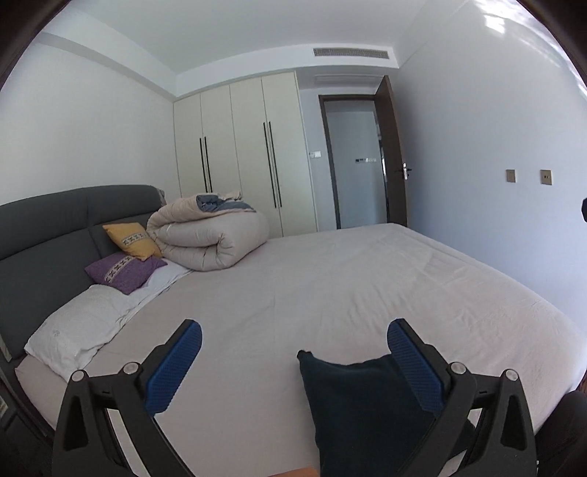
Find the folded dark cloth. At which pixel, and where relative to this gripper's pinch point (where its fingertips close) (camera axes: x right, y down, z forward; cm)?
[363, 411], offset (11.1, 21.4, 14.8)

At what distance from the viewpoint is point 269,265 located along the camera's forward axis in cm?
121.1

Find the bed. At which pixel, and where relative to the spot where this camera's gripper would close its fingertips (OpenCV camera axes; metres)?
(330, 286), offset (0.143, 0.094, 0.717)

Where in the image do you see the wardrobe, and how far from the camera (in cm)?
(239,154), 255.7 cm

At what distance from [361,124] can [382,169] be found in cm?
88.3

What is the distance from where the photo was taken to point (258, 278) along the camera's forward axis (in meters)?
1.041

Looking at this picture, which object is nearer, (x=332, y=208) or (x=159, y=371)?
(x=159, y=371)

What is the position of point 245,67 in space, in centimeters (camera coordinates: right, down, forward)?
(-60.9, -235.3, 210.1)

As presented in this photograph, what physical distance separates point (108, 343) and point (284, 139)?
262.1cm

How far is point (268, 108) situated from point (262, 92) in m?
0.263

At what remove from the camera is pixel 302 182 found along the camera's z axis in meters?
2.628

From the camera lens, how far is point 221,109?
2.374 metres

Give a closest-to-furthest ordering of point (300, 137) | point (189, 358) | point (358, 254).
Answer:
point (189, 358), point (358, 254), point (300, 137)

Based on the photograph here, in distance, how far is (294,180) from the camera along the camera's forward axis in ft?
8.611

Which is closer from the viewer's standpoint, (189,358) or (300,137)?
(189,358)

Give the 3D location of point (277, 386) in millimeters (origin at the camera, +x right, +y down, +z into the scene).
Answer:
(-32, 277, 411)

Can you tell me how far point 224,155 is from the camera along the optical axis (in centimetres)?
257.2

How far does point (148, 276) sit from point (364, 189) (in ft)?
11.452

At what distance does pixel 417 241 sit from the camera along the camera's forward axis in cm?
113.7

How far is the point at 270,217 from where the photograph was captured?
9.076 ft
